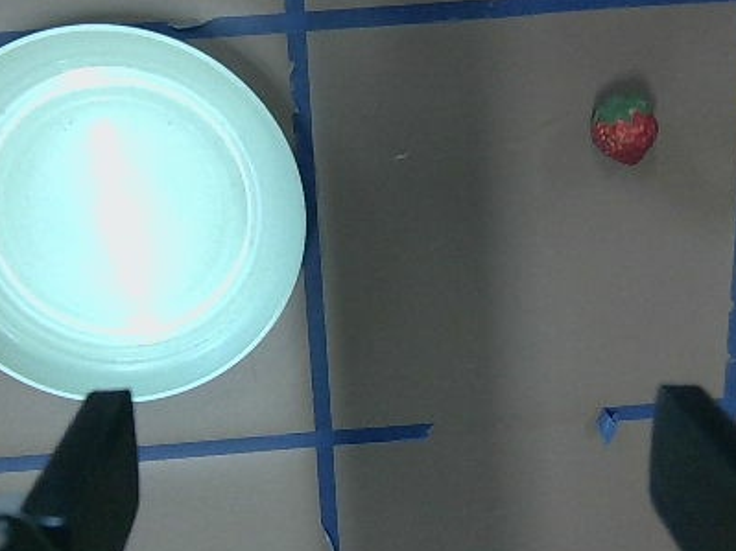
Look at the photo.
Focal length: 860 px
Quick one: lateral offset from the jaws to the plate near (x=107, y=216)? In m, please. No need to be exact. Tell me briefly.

Maybe 0.13 metres to the left.

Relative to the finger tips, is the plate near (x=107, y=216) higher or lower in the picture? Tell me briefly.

The plate near (x=107, y=216) is higher in the picture.

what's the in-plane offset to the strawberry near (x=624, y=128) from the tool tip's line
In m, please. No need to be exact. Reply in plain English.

Needs 0.13 metres to the right and 0.02 metres up to point at the strawberry near (x=624, y=128).

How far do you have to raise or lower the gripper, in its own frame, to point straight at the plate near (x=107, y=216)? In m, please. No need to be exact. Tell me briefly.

Move the gripper 0.03 metres down.

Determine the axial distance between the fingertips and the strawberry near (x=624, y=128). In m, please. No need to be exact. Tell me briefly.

0.28 metres more.

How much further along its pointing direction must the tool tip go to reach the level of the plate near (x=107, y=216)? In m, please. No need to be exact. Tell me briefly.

About 0.29 metres along the axis.

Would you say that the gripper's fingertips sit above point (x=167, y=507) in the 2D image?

Yes.

